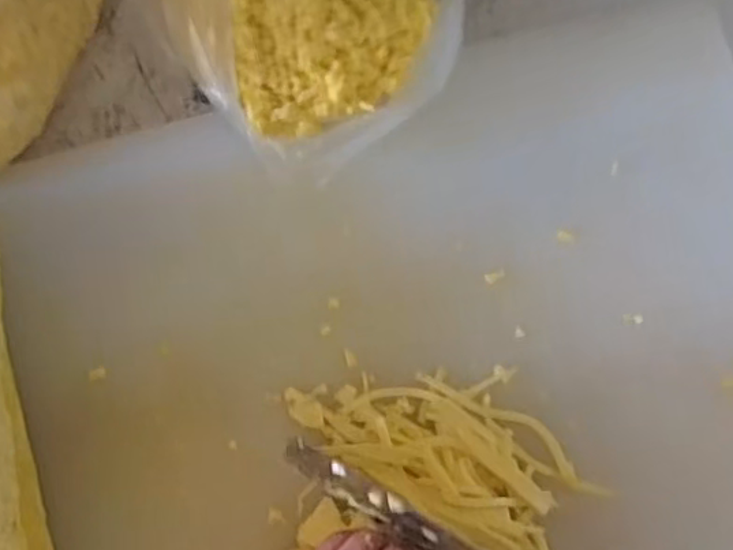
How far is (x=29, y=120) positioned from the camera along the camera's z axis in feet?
1.69

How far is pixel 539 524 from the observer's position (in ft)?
1.57

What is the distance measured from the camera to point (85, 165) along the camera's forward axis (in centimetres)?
53.8

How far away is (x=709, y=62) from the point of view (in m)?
0.57

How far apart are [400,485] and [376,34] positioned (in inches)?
11.15

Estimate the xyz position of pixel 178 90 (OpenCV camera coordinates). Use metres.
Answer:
(-0.142, -0.135, 0.562)

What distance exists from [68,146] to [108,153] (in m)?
0.03

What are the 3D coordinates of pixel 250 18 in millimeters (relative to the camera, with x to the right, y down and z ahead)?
(-78, -163, 498)

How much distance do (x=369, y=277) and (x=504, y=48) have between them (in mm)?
198

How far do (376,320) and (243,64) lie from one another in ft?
0.61

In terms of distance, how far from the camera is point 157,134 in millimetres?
555

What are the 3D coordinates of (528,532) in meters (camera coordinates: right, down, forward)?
(0.094, 0.157, 0.480)

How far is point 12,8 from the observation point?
1.654 feet

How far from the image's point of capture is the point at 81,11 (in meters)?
0.55

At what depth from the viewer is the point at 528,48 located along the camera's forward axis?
0.58 metres

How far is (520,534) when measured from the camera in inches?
18.73
